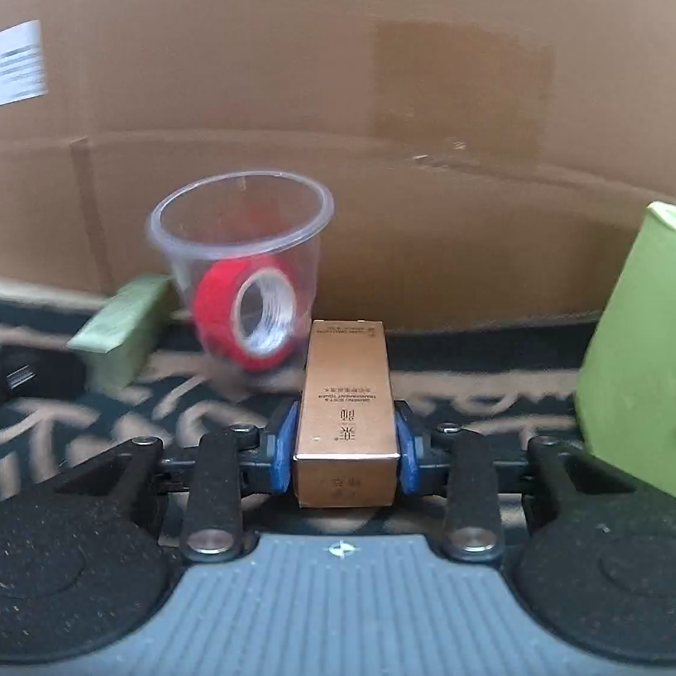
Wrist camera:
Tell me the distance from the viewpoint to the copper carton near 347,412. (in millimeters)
I'd say 125 mm.

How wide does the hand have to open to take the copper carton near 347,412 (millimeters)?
Something like 27 mm.

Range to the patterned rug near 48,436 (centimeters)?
That's 14.3 cm.

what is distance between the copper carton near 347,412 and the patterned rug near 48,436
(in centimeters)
roughly 12.1 cm

